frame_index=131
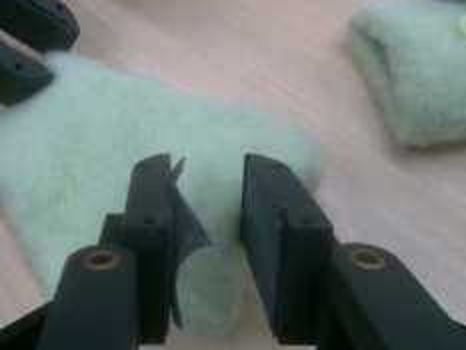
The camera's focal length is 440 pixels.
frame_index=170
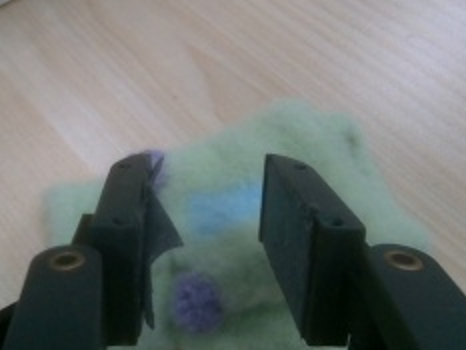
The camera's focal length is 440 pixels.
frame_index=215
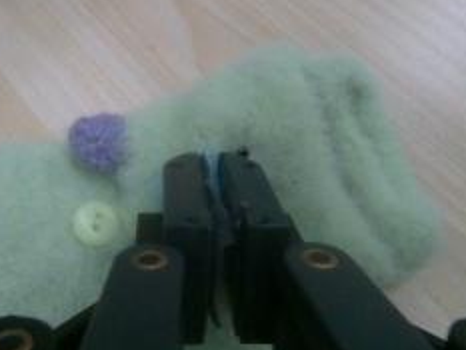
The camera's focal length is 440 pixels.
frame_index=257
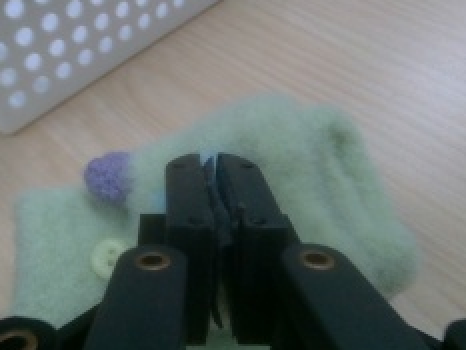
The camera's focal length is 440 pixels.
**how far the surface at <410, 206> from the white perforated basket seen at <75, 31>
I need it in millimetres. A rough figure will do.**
about 186 mm

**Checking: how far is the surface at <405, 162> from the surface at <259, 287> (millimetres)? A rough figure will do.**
about 176 mm

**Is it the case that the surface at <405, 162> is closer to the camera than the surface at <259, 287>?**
no

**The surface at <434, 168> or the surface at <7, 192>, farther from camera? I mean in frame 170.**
the surface at <434, 168>

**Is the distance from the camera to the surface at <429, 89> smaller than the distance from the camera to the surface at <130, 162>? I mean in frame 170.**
no

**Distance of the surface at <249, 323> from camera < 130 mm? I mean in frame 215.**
yes

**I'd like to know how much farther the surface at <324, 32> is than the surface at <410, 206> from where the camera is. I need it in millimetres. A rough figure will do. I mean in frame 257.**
about 76 mm

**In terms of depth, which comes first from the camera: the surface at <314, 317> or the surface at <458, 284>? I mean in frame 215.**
the surface at <314, 317>

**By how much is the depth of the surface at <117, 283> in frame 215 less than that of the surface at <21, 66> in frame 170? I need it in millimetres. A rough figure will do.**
108 mm

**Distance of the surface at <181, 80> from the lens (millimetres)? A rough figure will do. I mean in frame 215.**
about 144 mm

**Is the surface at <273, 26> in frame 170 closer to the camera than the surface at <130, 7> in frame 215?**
no

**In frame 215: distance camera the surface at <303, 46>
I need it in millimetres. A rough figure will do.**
about 158 mm

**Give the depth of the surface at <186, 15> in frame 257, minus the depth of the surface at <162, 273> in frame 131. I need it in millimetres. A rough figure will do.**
213 mm

